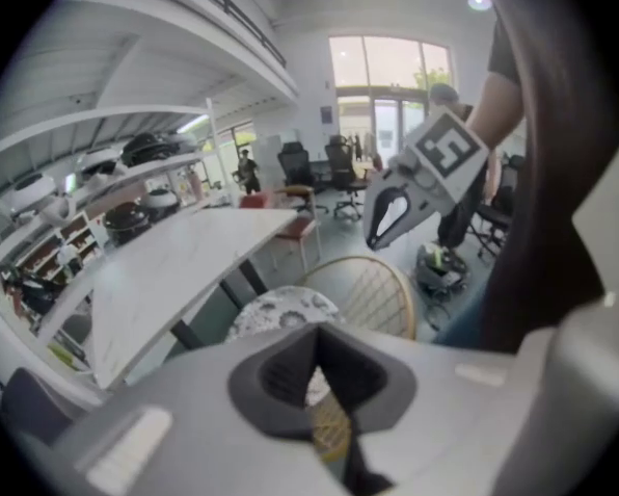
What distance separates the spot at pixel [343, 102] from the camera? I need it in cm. About 316.3 cm.
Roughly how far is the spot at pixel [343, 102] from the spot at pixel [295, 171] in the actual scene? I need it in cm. About 302.0 cm.
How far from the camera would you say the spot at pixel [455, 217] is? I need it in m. About 0.138 m.
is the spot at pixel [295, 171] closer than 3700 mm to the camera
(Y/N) Y.
